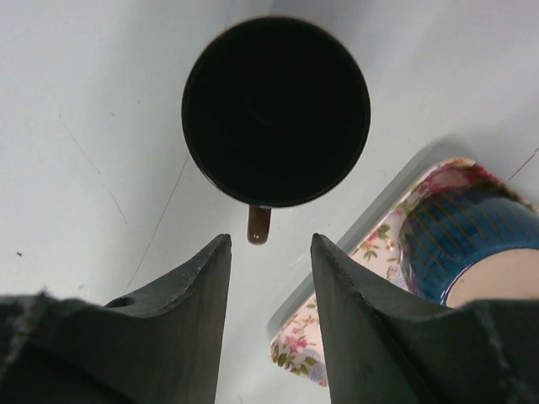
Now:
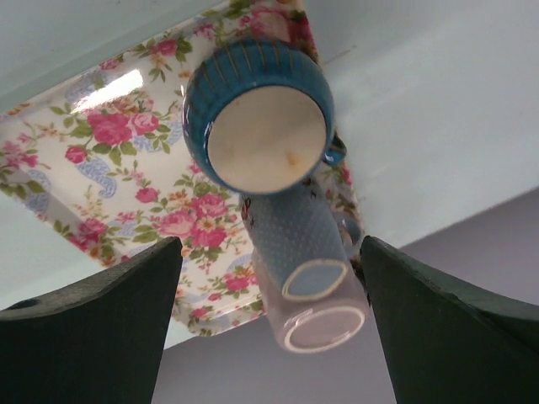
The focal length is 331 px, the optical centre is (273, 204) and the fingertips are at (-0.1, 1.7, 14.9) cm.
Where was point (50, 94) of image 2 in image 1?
[306, 301]
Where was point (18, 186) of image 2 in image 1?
[301, 365]
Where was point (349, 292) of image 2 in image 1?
out of view
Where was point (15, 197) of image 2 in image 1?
[302, 375]
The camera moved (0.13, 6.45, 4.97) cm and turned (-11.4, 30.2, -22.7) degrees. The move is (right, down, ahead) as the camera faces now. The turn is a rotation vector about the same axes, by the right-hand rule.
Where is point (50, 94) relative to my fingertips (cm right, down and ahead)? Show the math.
Same point in image 1: (306, 301)
Lens distortion: small
Without the rotation = (306, 301) rotated by (11.4, -30.2, 22.7) degrees = (97, 209)
Parallax in y = 209 - 94 = 115 px
Pixels from centre = 209 - 204 = 5 px
Depth = (focal length · move down - pixels from centre · move ahead) / parallax = (331 · 6.45 - 5 · 4.97) / 115 = (2134.95 - 24.85) / 115 = 2110.1 / 115 = 18.3 cm
Right of the camera ≈ -12.5 cm
Down from the camera ≈ -6.2 cm
Offset = (right, down, depth) - fingertips = (-12.5, -6.2, 18.3) - (-0.1, 1.7, 14.9) = (-12.4, -7.9, 3.4) cm
Would closing now pinch that exact spot? no
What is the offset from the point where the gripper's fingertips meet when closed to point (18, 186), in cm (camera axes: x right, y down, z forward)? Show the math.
Same point in image 1: (301, 365)
Lens distortion: small
Without the rotation = (301, 365) rotated by (11.4, -30.2, 22.7) degrees = (66, 269)
Parallax in y = 269 - 186 = 83 px
Pixels from centre = 269 - 204 = 65 px
Depth = (focal length · move down - pixels from centre · move ahead) / parallax = (331 · 6.45 - 65 · 4.97) / 83 = (2134.95 - 323.05) / 83 = 1811.9 / 83 = 21.8 cm
Right of the camera ≈ -17.1 cm
Down from the camera ≈ -1.2 cm
Offset = (right, down, depth) - fingertips = (-17.1, -1.2, 21.8) - (-0.1, 1.7, 14.9) = (-17.0, -2.9, 6.9) cm
Would closing now pinch that exact spot? no
